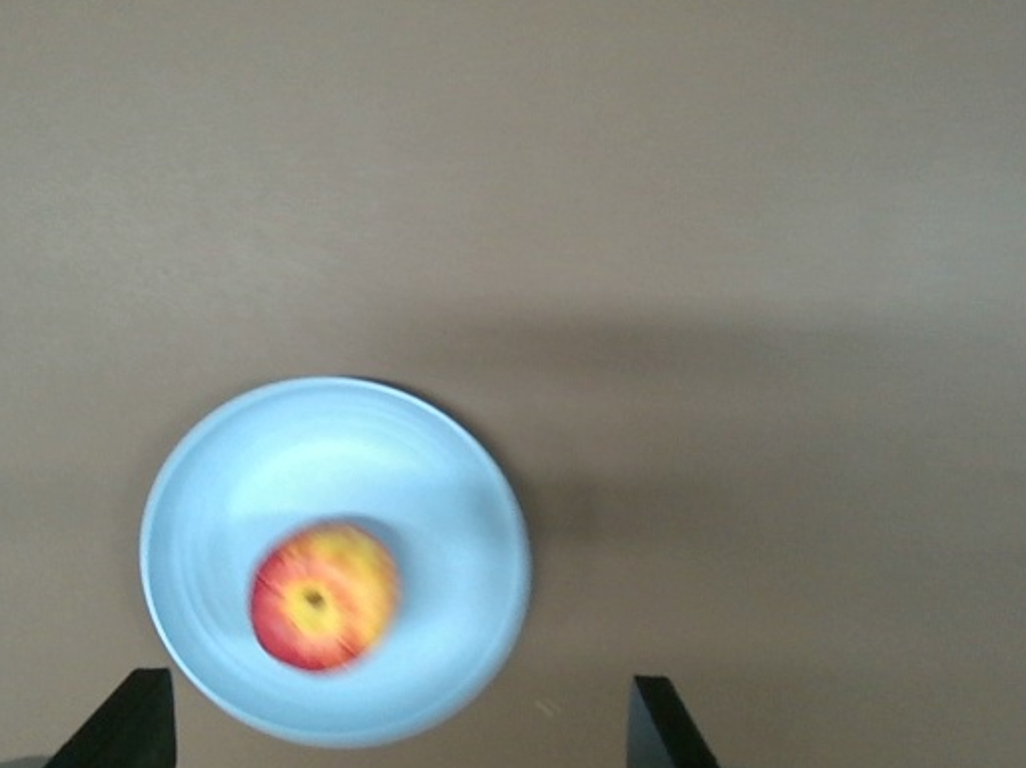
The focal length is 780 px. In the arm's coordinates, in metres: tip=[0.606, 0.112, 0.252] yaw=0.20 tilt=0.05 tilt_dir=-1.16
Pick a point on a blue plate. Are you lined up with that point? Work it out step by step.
Blue plate: at (226, 501)
Where the gripper would land: (427, 482)
Error right in the image ≈ -0.108 m
Error up in the image ≈ -0.009 m
Image right, in the arm's axes = (cos(yaw), sin(yaw)) = (cos(0.20), sin(0.20)) = (0.980, 0.199)
Image up, in the arm's axes = (-sin(yaw), cos(yaw)) = (-0.199, 0.980)
Move = error right * image right + error up * image up = -0.108 * (0.980, 0.199) + (-0.009) * (-0.199, 0.980) = (-0.104, -0.030) m
Target = tip + move = (0.606, 0.112) + (-0.104, -0.030) = (0.502, 0.082) m
Length of the move = sqrt((-0.104)^2 + (-0.030)^2) = 0.108 m
Lined up (within 0.02 m)? 0.108 >= 0.02, so no
